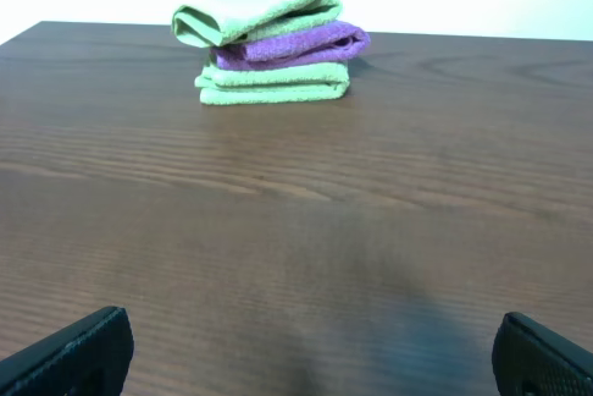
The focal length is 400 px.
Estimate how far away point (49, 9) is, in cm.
67.8
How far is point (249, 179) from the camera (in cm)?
34.2
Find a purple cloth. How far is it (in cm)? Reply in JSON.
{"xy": [332, 42], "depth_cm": 41.3}
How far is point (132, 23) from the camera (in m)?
0.669
